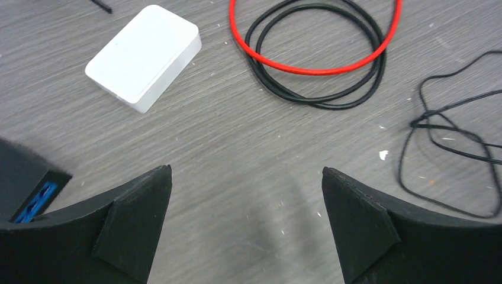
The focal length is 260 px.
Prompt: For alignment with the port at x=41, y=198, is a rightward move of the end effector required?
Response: No.

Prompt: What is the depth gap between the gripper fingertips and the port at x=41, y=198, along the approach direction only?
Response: 2 centimeters.

